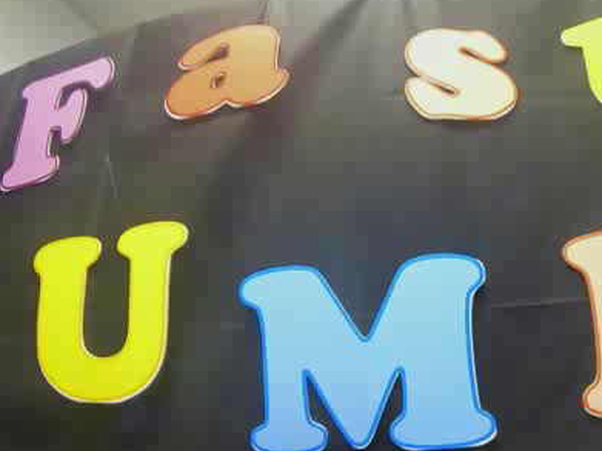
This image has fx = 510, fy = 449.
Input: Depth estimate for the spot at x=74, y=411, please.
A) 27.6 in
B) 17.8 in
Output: A
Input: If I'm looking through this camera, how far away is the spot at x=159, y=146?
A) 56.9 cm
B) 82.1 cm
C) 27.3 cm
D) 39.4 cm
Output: B
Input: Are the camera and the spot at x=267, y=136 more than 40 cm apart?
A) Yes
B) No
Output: A
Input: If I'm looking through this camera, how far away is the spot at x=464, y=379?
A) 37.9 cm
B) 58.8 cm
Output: B
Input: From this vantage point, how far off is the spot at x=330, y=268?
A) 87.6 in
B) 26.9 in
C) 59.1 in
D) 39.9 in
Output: B
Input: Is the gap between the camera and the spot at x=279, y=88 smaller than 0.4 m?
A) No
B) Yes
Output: A
